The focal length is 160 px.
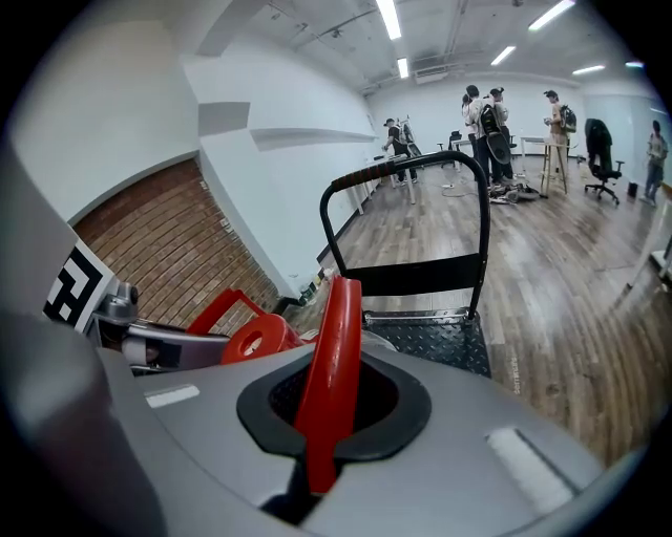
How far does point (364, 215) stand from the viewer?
2.542 meters

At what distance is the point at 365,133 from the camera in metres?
3.372

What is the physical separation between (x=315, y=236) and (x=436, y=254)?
1255 millimetres

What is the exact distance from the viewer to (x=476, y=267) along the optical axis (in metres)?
0.400

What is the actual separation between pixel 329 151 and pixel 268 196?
1.678m

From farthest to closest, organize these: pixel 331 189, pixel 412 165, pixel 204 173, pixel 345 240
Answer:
1. pixel 345 240
2. pixel 204 173
3. pixel 331 189
4. pixel 412 165

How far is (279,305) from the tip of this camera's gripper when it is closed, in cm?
134.2

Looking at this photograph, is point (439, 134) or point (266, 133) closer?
point (266, 133)

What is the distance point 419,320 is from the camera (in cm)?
65.6

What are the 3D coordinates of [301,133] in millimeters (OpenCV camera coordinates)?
(-441, -1606, 1562)

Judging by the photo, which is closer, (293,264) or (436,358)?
(436,358)

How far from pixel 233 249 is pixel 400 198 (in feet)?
8.834

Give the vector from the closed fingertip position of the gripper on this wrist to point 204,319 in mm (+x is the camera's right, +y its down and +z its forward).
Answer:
(-127, 0, 19)

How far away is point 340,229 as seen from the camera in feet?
7.396

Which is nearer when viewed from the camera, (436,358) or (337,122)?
(436,358)

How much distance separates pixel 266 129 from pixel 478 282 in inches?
70.37

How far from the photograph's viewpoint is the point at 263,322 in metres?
0.112

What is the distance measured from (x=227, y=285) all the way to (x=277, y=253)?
1.402 feet

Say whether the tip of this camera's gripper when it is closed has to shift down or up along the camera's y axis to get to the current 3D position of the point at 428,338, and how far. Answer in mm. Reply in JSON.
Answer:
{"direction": "down", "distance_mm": 253}

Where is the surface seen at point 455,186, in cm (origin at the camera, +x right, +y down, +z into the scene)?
(206.5, -141.1, 224.1)

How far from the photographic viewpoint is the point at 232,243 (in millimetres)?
1001

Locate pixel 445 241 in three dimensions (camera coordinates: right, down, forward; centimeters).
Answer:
(97.7, -22.0, 126.8)

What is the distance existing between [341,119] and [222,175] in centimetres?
281.3

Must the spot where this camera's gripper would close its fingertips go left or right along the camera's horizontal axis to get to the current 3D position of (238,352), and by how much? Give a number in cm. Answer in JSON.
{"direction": "left", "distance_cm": 6.4}

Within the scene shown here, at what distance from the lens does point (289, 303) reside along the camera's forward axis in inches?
54.52

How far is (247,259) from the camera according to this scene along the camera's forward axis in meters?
1.095

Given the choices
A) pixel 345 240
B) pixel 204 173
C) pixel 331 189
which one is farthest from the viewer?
pixel 345 240
